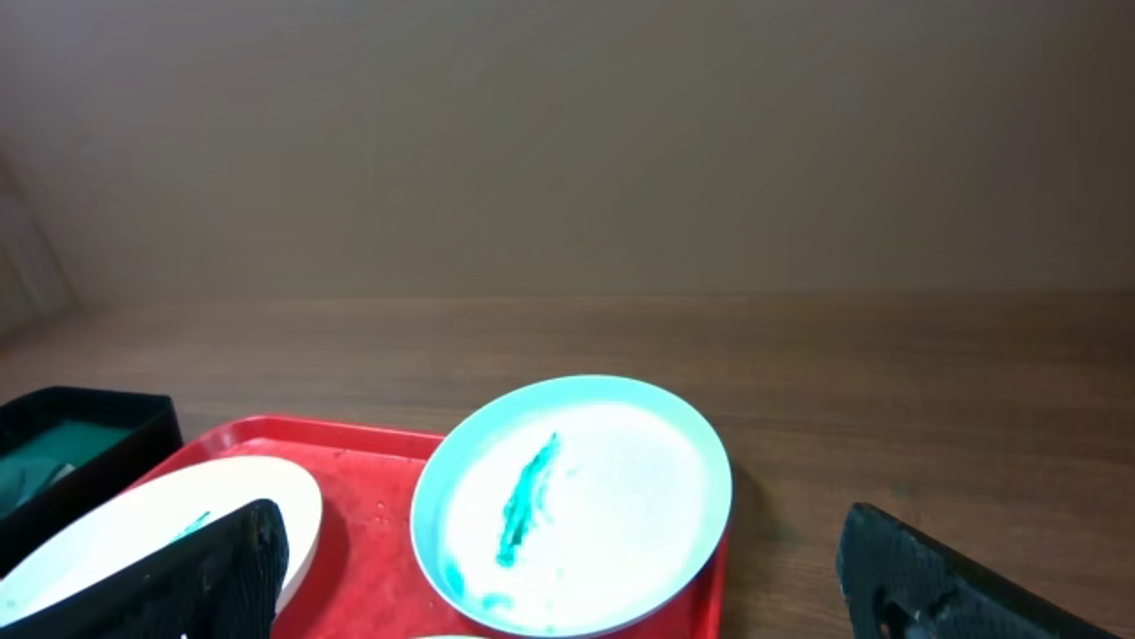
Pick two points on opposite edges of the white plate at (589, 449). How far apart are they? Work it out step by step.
Real size ~ 18.0 cm
Opposite edges: (412, 506), (729, 506)
Size in pixels = 729 - 412 = 317 px
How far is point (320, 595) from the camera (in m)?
0.315
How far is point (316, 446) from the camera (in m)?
0.449
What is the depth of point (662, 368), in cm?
49.8
